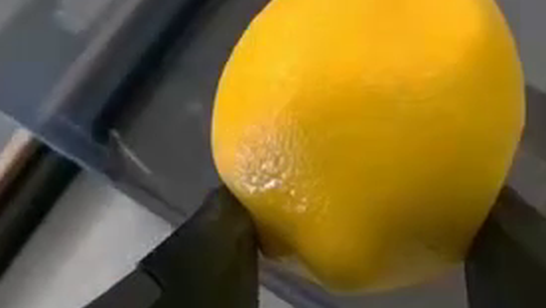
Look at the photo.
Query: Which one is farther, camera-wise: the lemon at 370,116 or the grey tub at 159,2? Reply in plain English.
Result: Ranking the lemon at 370,116 and the grey tub at 159,2 by depth, the farther comes out as the grey tub.
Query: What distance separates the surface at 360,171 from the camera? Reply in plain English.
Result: The estimated depth of the surface at 360,171 from the camera is 85 mm.
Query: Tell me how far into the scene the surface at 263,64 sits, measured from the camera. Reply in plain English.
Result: The camera sees the surface at 263,64 at a depth of 93 mm.
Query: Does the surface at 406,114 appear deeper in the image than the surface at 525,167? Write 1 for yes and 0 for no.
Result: 0
